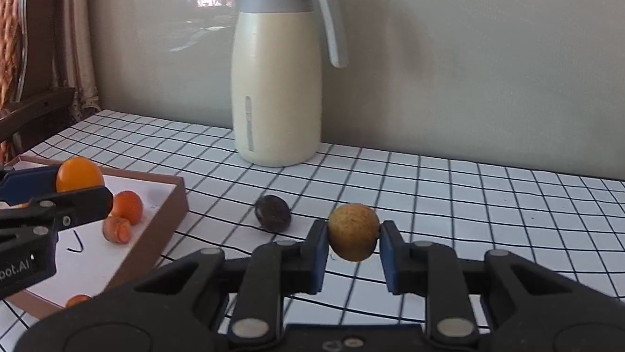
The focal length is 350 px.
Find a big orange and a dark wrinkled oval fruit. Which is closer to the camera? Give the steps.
Big orange: pixel (78, 173), depth ≈ 14.9 cm
Dark wrinkled oval fruit: pixel (270, 209), depth ≈ 35.7 cm
Compare the depths: 14.9 < 35.7
Answer: big orange
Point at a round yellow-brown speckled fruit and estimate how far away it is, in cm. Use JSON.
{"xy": [353, 224], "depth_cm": 13.4}
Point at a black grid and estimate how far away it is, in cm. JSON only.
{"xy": [600, 232], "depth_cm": 36.9}
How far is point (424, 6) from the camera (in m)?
0.499
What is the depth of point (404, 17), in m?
0.513
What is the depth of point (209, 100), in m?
0.643
